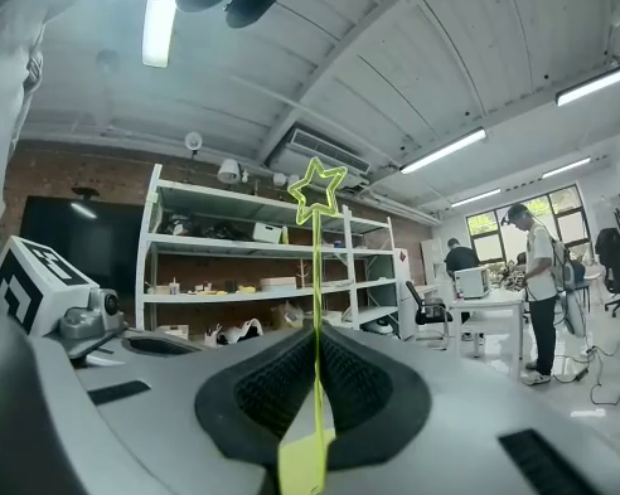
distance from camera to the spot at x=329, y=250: 83.3 in.
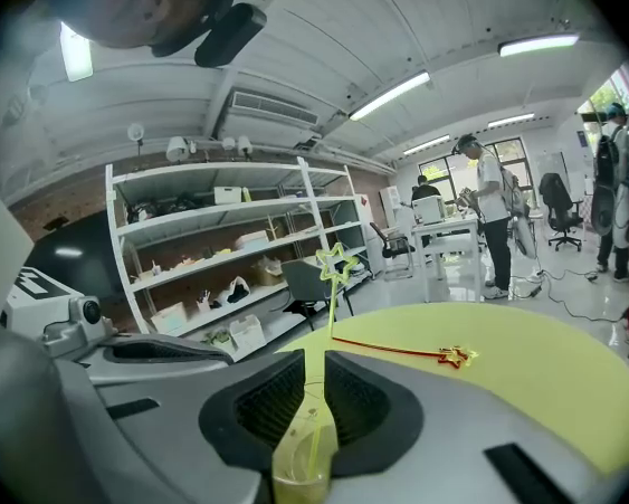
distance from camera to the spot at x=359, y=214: 115.9 in.
